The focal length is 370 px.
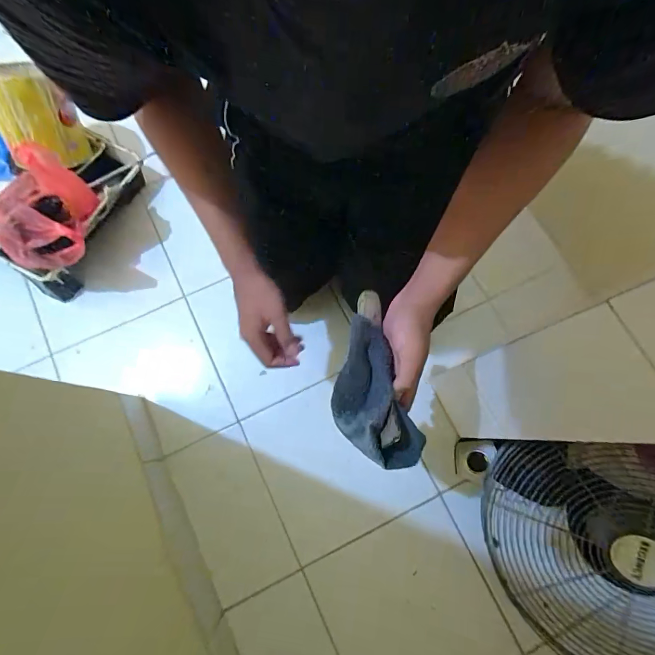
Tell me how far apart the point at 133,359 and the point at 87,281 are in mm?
208

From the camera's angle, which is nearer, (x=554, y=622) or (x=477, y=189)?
(x=477, y=189)

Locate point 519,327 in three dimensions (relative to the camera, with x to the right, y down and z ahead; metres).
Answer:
(0.409, 0.001, 0.805)

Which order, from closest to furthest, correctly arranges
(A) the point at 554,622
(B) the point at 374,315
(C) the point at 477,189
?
(C) the point at 477,189
(B) the point at 374,315
(A) the point at 554,622

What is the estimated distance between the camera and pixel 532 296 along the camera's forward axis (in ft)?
2.643

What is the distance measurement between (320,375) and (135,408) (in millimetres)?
374

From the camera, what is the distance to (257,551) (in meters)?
0.693

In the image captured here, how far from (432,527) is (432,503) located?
1.73 inches

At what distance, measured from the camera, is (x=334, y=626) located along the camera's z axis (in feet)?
2.139

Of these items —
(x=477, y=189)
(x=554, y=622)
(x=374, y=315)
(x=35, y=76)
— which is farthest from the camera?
(x=35, y=76)

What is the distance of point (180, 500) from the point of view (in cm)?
70.0

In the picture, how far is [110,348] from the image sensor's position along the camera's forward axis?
2.529 ft

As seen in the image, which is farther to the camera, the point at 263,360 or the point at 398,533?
the point at 398,533

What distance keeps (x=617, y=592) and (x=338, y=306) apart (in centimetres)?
66.0

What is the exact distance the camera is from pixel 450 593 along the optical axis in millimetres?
670

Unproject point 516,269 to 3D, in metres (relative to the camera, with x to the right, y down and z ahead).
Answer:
(0.420, -0.129, 0.845)

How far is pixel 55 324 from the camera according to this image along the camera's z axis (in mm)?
781

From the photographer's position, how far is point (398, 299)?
0.449 metres

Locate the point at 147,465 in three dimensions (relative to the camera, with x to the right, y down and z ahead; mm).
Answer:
(-338, 260, 670)

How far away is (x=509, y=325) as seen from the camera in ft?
2.686

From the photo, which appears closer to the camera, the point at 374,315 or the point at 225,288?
the point at 374,315

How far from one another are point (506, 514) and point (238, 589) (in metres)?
0.514

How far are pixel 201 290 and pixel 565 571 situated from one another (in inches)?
33.91
